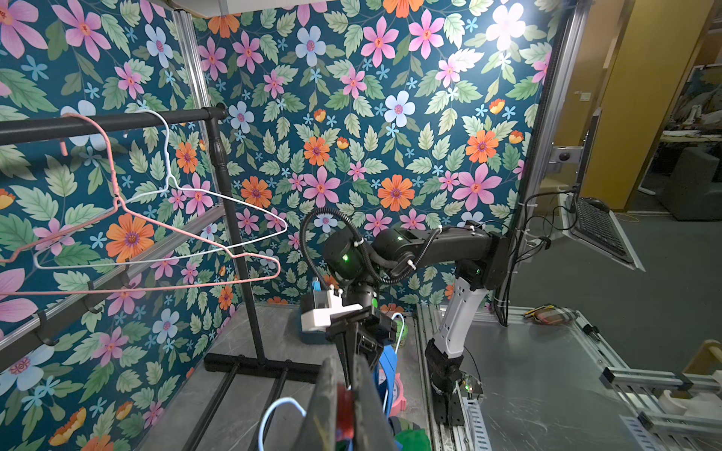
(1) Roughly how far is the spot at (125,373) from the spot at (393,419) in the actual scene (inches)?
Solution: 26.5 inches
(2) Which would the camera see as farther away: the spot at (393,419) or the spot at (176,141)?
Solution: the spot at (176,141)
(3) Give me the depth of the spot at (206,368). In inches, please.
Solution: 32.3 inches
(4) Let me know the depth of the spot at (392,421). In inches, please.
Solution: 23.9 inches
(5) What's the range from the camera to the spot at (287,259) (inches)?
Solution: 42.1 inches
